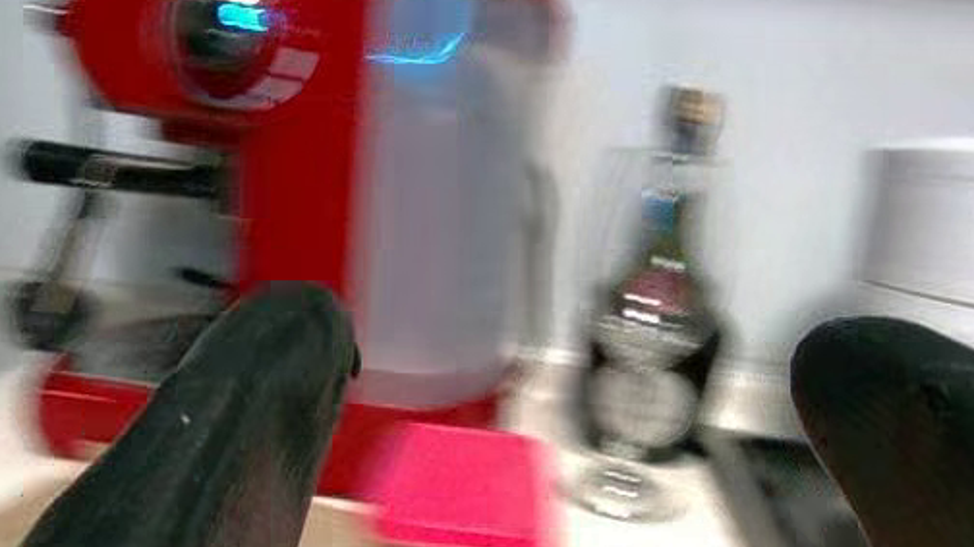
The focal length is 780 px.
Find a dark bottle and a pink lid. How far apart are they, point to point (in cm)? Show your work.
Dark bottle: pixel (658, 329), depth ≈ 43.1 cm
Pink lid: pixel (451, 488), depth ≈ 26.3 cm
Gap in the image plane ≈ 10.9 cm
Depth gap = 43.1 - 26.3 = 16.8 cm
Straight-line distance = √(gap in the image plane² + depth gap²) = √(10.9² + 16.8²) = 20.0 cm
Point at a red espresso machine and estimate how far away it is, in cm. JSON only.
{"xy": [352, 87], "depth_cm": 36.0}
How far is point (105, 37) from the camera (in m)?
0.366
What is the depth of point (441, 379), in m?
0.386
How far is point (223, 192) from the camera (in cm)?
44.8
